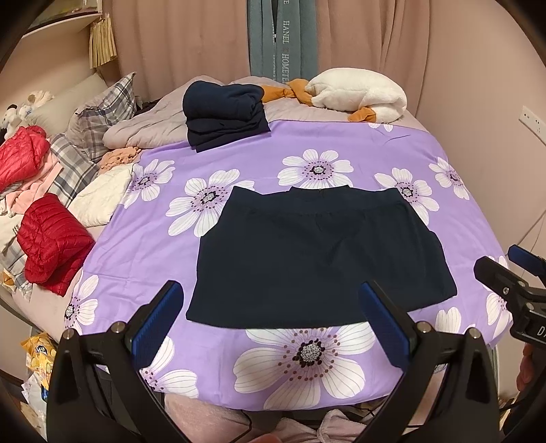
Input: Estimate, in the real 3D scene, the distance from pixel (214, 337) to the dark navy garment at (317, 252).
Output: I get 25.0 centimetres.
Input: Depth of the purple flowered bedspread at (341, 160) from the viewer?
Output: It's 65.5 centimetres away.
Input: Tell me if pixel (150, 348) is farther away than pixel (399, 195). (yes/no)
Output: no
